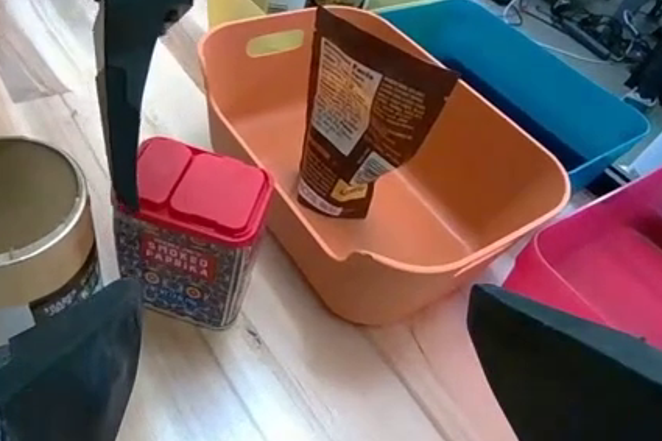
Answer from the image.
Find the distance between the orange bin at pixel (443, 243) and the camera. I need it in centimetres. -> 32.4 centimetres
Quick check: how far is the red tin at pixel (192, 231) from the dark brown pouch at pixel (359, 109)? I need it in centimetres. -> 12.1 centimetres
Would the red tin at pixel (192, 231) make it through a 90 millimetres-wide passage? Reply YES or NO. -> YES
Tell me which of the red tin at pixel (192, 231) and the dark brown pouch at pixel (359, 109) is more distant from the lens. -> the dark brown pouch
